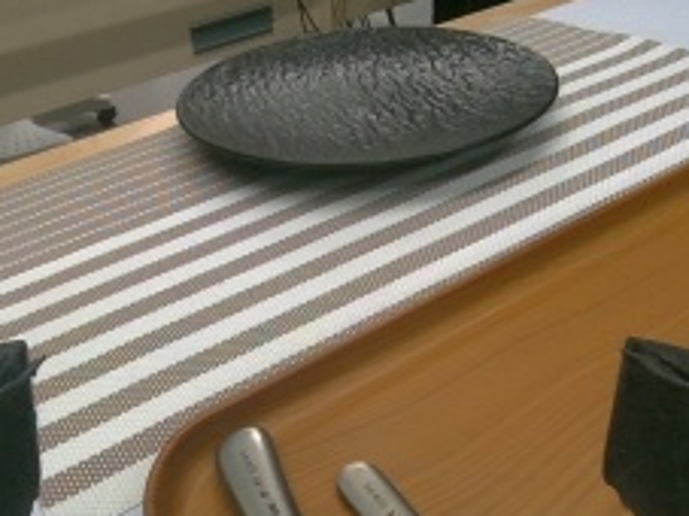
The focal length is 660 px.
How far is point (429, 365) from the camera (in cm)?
21.4
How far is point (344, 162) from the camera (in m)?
0.300
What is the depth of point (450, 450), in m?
0.186
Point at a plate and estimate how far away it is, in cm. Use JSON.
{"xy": [380, 95], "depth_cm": 38.5}
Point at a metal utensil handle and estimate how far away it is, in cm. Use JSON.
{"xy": [247, 456], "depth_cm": 18.6}
